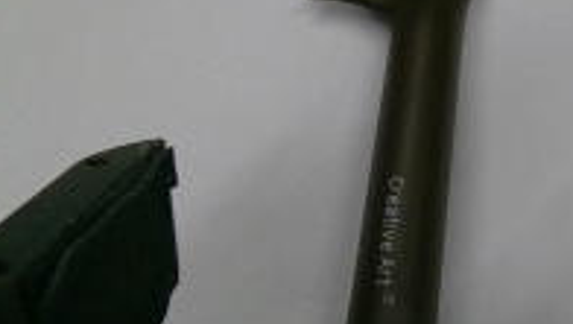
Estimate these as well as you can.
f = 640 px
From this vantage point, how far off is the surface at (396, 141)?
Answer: 0.144 m
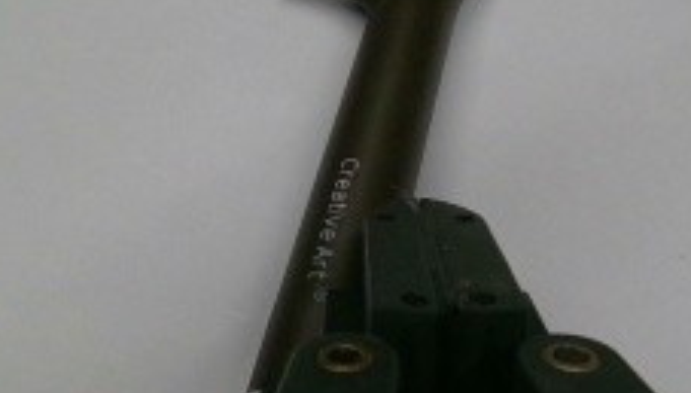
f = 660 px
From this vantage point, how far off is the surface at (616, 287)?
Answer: 0.124 m
